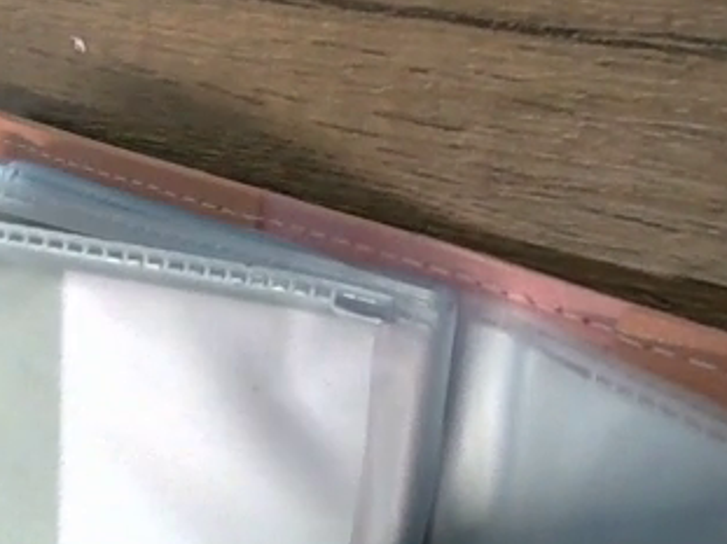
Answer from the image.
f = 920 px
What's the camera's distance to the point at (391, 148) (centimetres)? about 9.5 cm
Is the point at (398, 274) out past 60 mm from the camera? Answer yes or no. yes
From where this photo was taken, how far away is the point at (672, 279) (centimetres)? about 7.8 cm
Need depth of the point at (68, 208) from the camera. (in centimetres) about 10.1 cm
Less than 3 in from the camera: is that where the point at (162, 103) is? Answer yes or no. no
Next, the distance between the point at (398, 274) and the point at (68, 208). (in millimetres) about 38 mm
